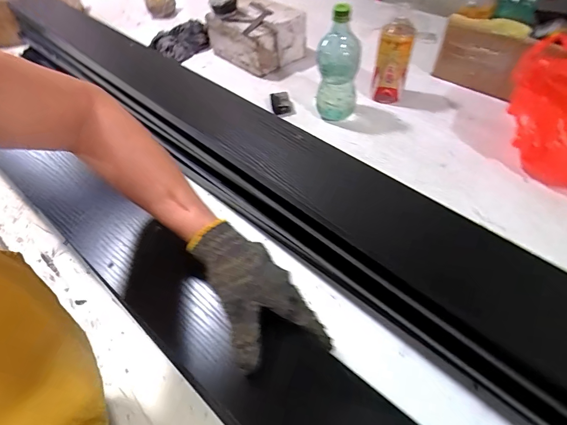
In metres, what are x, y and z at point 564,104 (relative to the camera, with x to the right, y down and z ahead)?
(0.427, -0.164, 0.518)

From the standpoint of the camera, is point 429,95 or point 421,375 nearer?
point 421,375

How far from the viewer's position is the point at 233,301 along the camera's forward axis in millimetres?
312

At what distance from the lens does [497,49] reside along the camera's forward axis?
663mm

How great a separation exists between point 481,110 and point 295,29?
443 millimetres

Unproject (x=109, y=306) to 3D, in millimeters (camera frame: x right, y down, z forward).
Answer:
(-246, 132, 481)

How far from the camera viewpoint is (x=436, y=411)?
1.243 feet

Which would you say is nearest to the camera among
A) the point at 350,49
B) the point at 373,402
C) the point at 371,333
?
the point at 373,402

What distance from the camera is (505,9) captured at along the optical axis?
646 millimetres

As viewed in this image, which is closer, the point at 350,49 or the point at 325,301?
the point at 325,301

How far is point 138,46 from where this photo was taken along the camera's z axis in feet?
2.209

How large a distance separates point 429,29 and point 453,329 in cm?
84.6

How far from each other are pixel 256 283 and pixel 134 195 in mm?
156

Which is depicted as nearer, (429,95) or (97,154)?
(97,154)

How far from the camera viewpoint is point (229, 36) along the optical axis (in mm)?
837

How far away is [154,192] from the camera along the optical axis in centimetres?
34.9

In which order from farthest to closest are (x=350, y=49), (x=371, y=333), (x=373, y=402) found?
(x=350, y=49)
(x=371, y=333)
(x=373, y=402)

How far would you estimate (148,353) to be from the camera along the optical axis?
0.433 metres

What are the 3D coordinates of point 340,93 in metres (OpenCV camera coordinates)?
(0.108, -0.226, 0.647)

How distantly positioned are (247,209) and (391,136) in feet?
1.089

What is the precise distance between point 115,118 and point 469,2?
2.317 feet

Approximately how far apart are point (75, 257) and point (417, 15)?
99.2 centimetres

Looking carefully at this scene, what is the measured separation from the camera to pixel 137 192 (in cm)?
34.9
